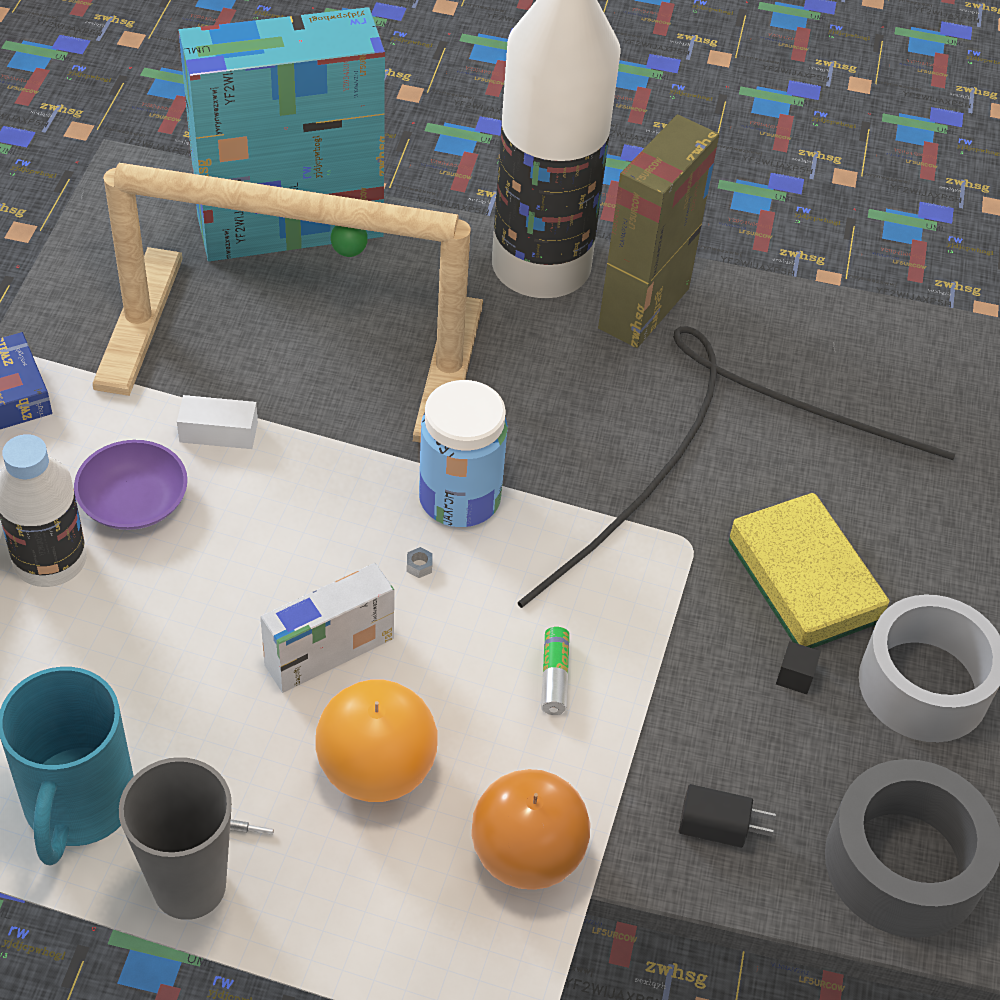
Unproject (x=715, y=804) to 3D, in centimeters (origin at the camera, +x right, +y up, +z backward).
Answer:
(14.7, -20.7, -122.7)

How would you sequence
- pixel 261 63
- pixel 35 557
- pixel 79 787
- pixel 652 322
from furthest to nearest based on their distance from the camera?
pixel 652 322, pixel 261 63, pixel 35 557, pixel 79 787

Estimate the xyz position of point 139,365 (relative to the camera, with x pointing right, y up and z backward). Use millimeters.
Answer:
(-294, 110, -1470)

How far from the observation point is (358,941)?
1180 millimetres

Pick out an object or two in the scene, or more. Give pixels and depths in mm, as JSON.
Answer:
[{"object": "block", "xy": [217, 422], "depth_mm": 1412}]

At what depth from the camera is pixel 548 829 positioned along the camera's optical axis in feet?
3.81

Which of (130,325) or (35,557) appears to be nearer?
(35,557)

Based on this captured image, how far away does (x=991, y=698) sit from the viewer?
4.205ft

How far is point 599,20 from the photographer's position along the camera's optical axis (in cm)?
136.7

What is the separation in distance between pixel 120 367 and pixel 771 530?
21.16 inches

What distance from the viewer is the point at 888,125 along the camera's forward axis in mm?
2649

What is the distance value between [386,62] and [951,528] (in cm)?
151.2

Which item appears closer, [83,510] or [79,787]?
[79,787]

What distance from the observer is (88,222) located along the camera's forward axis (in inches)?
62.21

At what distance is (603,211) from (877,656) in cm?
132.4

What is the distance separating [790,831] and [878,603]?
0.637 feet

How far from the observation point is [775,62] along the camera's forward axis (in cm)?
272.5

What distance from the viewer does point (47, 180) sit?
2476 mm
